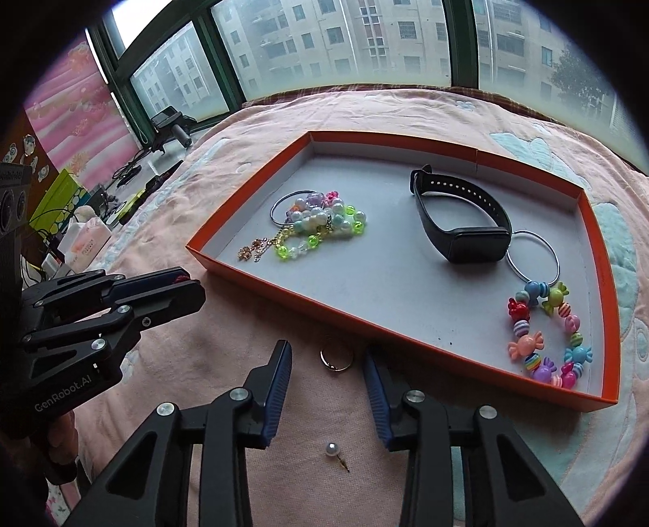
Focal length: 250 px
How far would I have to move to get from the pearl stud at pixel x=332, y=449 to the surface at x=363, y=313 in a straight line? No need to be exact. ~77mm
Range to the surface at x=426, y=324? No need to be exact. Looks like 128mm.
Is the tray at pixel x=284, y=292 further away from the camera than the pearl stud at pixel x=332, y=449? yep
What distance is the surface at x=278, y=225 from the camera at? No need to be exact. That's 204mm.
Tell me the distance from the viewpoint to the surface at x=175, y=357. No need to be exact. It's 150mm away.
